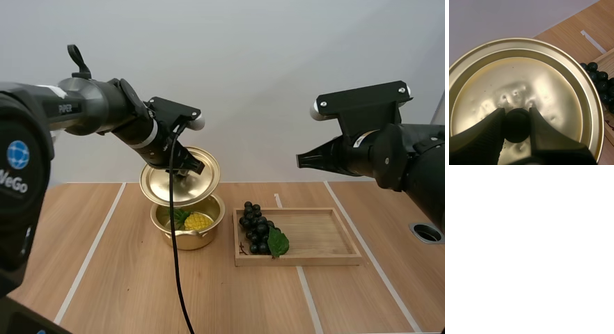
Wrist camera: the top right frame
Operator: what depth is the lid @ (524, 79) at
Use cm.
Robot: Close to 15.4 cm.
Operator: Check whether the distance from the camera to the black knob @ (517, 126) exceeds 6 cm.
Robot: yes
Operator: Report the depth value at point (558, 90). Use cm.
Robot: That's 15.3 cm.
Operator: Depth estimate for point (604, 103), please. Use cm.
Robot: Depth: 24.6 cm.
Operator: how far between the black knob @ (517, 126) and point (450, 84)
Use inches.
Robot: Roughly 3.4 in.
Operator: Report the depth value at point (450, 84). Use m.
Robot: About 0.142 m.
